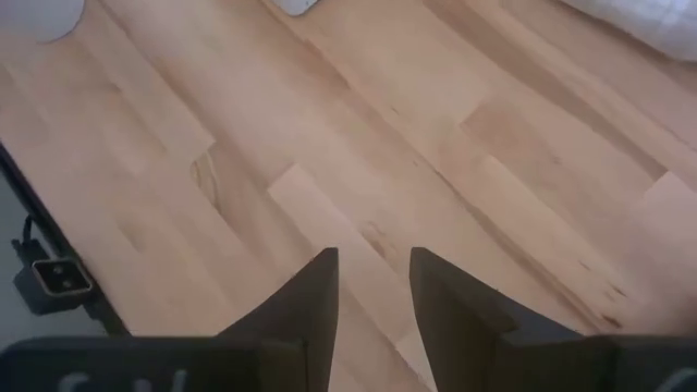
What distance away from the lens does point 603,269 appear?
0.304 metres

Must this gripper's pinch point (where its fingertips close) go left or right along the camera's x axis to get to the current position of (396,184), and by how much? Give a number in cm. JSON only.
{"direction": "right", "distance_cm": 3.8}

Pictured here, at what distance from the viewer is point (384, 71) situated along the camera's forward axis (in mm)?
350

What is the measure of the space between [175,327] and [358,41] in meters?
0.344

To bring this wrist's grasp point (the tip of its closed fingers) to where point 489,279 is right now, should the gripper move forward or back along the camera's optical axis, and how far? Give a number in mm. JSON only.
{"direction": "forward", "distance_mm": 208}

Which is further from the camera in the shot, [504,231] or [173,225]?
[173,225]

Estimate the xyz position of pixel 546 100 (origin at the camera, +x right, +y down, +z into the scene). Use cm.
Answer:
(18.6, -9.1, 32.5)

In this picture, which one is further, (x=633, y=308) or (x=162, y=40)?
(x=162, y=40)

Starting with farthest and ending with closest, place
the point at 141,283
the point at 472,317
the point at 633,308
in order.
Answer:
the point at 141,283, the point at 633,308, the point at 472,317

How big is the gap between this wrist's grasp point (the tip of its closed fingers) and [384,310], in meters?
0.237

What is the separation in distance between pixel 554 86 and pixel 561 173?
8.2cm

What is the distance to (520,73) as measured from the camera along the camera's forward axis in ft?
1.087

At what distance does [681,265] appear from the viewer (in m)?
0.296

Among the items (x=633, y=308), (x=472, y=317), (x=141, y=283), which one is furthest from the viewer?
(x=141, y=283)

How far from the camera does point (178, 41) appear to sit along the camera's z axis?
0.397m

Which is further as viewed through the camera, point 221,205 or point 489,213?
point 221,205

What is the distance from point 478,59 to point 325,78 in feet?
0.496

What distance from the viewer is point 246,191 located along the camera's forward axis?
1.179 ft

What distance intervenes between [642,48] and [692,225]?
16.3 cm

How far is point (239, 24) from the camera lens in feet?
1.265

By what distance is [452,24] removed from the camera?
13.59 inches

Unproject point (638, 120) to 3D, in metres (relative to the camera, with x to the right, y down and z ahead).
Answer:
(0.263, -0.070, 0.313)

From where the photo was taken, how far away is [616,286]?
301mm

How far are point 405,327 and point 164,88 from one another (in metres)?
0.359

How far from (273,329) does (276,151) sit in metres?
0.313

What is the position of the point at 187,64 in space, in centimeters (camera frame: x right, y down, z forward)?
(-17.6, -14.9, 39.0)

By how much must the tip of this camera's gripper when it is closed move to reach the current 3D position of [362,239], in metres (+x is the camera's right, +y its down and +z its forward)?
(0.005, 0.020, 0.228)
